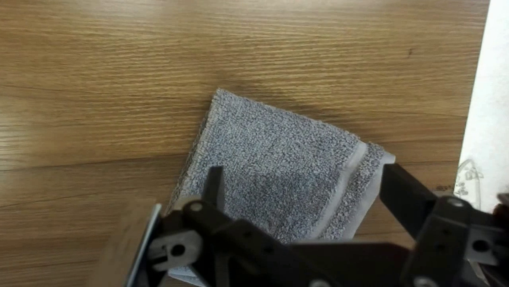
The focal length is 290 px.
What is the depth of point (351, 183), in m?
0.26
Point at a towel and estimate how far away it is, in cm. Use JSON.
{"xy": [303, 168], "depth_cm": 26.5}
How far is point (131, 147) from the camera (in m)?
0.26
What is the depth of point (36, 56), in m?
0.24
